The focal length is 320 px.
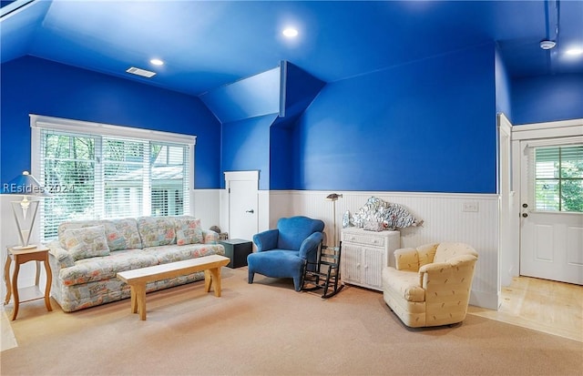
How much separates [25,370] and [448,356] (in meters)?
3.16

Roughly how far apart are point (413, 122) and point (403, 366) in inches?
112

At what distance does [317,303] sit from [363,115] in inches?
104

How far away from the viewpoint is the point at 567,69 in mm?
4137

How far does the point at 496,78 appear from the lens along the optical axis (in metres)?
3.54

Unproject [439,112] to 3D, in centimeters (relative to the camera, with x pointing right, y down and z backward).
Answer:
(179, -91, -386)

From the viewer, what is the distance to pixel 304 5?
287cm

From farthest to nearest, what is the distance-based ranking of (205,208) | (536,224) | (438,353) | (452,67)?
(205,208) > (536,224) > (452,67) > (438,353)

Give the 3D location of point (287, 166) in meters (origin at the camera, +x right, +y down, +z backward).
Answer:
(-0.07, -0.38, -5.51)

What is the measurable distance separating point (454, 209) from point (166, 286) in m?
3.65

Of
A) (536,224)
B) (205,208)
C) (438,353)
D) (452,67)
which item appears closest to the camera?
(438,353)

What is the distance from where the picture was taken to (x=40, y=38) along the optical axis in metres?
3.50

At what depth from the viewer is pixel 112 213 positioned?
4.75 meters

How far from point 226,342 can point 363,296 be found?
185cm

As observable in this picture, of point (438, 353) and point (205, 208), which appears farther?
point (205, 208)

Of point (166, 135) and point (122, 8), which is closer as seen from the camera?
point (122, 8)

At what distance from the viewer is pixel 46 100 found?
4.09 meters

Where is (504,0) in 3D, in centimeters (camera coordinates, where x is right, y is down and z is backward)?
(183, -162, -275)

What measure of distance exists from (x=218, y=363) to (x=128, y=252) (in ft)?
7.83

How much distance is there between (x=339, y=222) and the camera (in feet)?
15.9

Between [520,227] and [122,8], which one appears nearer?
[122,8]

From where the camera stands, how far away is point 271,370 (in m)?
2.32

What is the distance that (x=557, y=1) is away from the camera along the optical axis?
2715 mm
